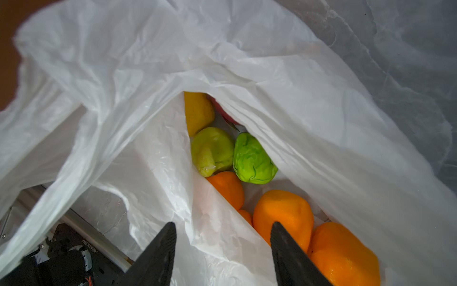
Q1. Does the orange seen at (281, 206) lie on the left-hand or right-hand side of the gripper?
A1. right

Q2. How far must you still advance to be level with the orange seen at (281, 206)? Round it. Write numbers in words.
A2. eight centimetres

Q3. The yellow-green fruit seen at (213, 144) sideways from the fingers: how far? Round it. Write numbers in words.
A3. left one centimetre

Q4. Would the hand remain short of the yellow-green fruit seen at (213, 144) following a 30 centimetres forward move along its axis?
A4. no

